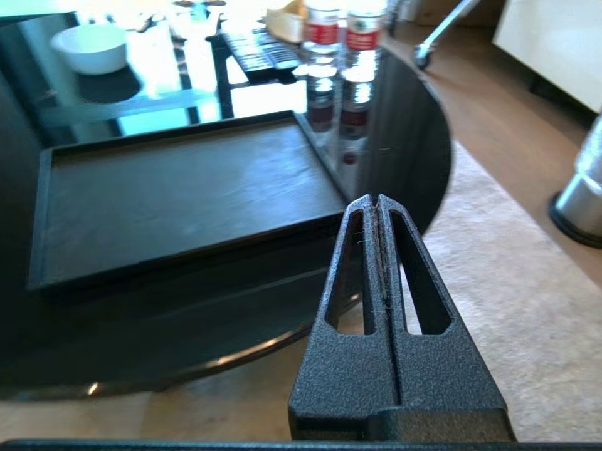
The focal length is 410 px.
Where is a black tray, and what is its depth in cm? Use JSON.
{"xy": [162, 198], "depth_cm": 49.8}
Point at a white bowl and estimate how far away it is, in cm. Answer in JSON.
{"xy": [89, 44], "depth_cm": 71.7}
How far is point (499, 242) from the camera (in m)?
1.090
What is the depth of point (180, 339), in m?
0.378
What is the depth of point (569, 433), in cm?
76.7
